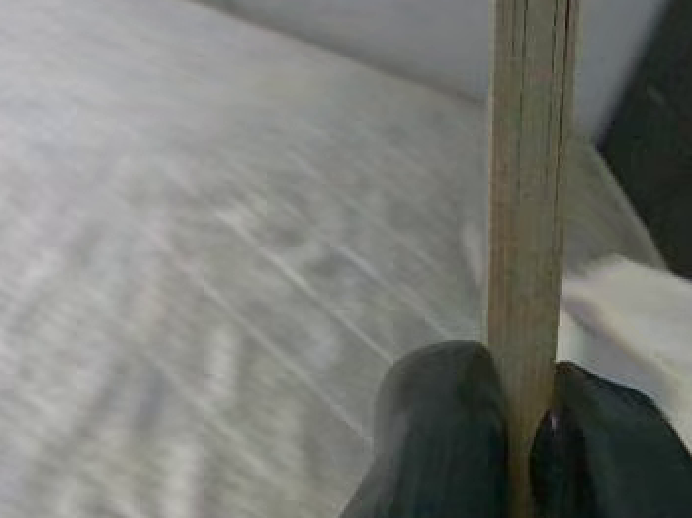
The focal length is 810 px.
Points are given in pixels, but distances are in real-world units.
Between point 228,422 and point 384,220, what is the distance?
1.370 ft

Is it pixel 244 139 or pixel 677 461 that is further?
pixel 244 139

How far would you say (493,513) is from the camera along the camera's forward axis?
0.06 m

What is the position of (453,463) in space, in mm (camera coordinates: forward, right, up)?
(69, 9, -18)

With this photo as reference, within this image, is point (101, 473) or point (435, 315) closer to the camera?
point (101, 473)

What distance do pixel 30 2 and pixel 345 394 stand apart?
0.78 metres

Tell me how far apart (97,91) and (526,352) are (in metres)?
0.97

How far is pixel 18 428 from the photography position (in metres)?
0.54

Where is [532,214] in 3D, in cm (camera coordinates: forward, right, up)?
(9.3, 2.2, 0.5)

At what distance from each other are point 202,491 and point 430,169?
70.3 centimetres

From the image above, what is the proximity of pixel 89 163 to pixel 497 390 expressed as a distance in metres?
0.82

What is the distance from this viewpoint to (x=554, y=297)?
0.309 ft

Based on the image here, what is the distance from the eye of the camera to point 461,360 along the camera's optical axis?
0.09 m

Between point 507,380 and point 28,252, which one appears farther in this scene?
point 28,252

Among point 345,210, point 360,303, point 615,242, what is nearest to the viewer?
point 360,303

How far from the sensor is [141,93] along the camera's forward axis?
3.383 feet

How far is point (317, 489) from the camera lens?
0.57 metres

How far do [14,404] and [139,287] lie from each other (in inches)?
6.73

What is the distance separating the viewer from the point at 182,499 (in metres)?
0.53

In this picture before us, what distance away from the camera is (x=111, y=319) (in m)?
0.66

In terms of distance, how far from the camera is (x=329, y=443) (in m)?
0.61

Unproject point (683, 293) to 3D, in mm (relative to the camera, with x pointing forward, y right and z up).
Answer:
(720, 315, -31)

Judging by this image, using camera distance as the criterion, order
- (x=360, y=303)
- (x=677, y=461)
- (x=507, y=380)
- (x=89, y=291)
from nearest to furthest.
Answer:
(x=677, y=461) → (x=507, y=380) → (x=89, y=291) → (x=360, y=303)
